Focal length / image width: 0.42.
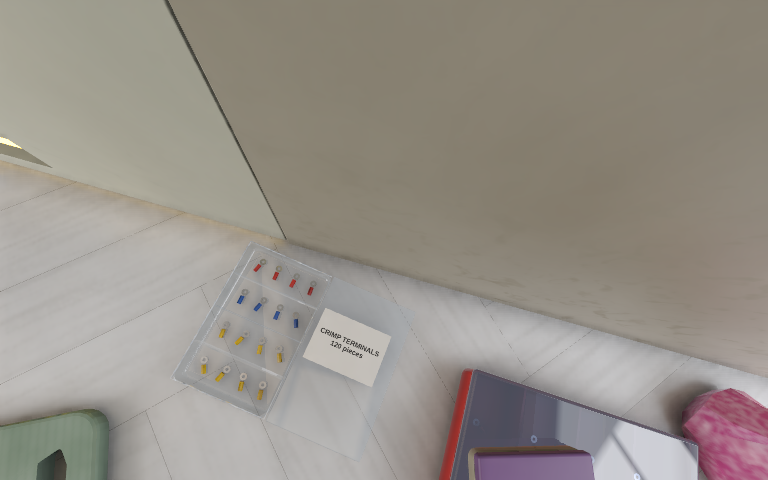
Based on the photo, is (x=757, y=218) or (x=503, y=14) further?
(x=757, y=218)

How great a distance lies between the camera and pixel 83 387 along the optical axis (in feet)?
1.43

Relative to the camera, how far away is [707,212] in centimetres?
20.2

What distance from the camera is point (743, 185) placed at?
175 mm

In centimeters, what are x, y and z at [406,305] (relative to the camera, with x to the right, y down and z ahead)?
(3.4, 10.0, 51.8)

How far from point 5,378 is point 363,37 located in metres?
0.61

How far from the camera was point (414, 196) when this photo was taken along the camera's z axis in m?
0.28

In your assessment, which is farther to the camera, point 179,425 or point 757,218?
point 179,425

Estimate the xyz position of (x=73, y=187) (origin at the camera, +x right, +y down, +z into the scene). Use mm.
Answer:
(-467, -79, 513)

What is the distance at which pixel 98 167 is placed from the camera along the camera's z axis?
41.4cm

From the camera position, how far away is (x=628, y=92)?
0.14 meters

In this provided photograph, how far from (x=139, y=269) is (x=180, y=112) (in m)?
0.34

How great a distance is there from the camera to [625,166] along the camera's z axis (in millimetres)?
184

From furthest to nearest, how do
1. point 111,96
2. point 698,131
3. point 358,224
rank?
point 358,224 → point 111,96 → point 698,131

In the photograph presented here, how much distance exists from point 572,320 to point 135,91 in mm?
588

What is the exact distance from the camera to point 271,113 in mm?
221

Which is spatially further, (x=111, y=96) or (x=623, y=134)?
(x=111, y=96)

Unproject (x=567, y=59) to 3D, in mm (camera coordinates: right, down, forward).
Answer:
(73, -72, 136)

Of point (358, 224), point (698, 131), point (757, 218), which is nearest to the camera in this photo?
point (698, 131)

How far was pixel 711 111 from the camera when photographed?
141 mm

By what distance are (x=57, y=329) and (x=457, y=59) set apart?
23.27 inches

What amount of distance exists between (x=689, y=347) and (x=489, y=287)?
314mm

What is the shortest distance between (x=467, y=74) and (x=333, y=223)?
257 millimetres
